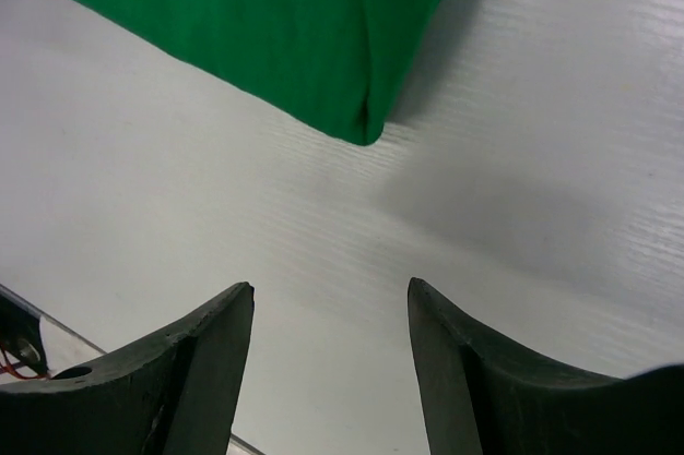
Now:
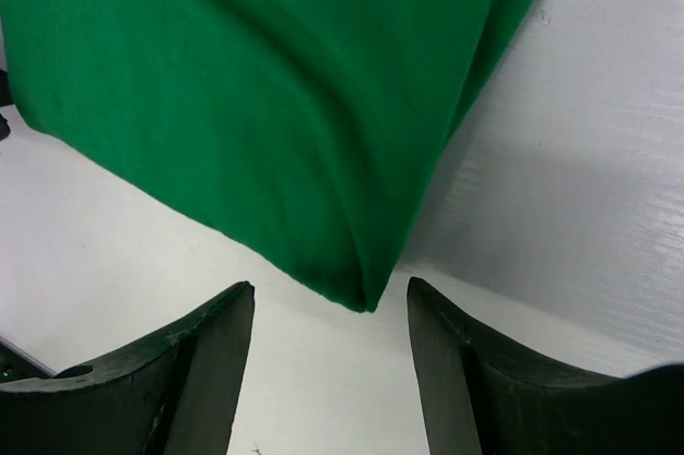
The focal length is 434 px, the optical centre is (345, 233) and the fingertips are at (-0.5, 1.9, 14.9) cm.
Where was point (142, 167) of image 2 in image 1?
[144, 0]
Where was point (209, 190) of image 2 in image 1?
[215, 16]
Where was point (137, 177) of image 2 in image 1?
[138, 17]
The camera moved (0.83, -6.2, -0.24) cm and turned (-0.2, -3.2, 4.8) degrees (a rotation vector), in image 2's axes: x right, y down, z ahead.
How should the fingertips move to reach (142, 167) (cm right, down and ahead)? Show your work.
Same point in image 1: (144, 0)
Lens distortion: small
Corrected for the turn = (144, 0) rotated by (0.2, 3.2, -4.8) degrees = (154, 20)
Parallax in y = 20 - 167 = -147 px
Pixels from centre = 20 - 233 = -213 px
Depth = (focal length * move down - pixels from centre * move ahead) / parallax = (434 * (-6.2) - (-213) * (-0.24)) / (-147) = (-2690.8 - 51.12) / (-147) = -2741.92 / (-147) = 18.7 cm
Right of the camera = (x - centre x) * depth / focal length = (142 - 345) * 18.7 / 434 = -8.7 cm
Down from the camera = (y - centre y) * depth / focal length = (167 - 233) * 18.7 / 434 = -2.8 cm
From the fingertips = (right, down, depth) - fingertips = (-8.7, -2.8, 18.7) - (-0.5, 1.9, 14.9) = (-8.2, -4.7, 3.8) cm
Between the fingers? no
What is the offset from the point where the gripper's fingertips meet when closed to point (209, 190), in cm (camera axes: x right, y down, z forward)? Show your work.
Same point in image 1: (215, 16)
Lens distortion: small
Corrected for the turn = (215, 16) rotated by (0.2, 3.2, -4.8) degrees = (223, 28)
Parallax in y = 28 - 190 = -162 px
Pixels from centre = 28 - 233 = -205 px
Depth = (focal length * move down - pixels from centre * move ahead) / parallax = (434 * (-6.2) - (-205) * (-0.24)) / (-162) = (-2690.8 - 49.2) / (-162) = -2740 / (-162) = 16.9 cm
Right of the camera = (x - centre x) * depth / focal length = (209 - 345) * 16.9 / 434 = -5.3 cm
Down from the camera = (y - centre y) * depth / focal length = (190 - 233) * 16.9 / 434 = -1.7 cm
From the fingertips = (right, down, depth) - fingertips = (-5.3, -1.7, 16.9) - (-0.5, 1.9, 14.9) = (-4.8, -3.6, 2.0) cm
Between the fingers? no
